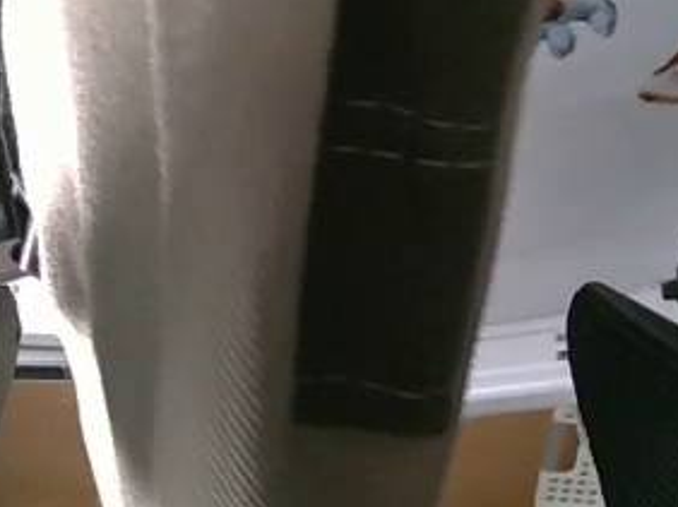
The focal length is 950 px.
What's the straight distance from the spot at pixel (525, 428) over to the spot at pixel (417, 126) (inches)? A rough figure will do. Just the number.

41

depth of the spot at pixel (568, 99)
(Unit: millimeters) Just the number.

784

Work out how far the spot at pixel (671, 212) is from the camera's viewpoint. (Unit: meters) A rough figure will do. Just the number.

0.84

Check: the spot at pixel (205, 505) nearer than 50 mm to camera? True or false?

false

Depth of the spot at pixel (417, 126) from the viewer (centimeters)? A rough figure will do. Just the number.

9

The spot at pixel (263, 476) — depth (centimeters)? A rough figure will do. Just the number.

10

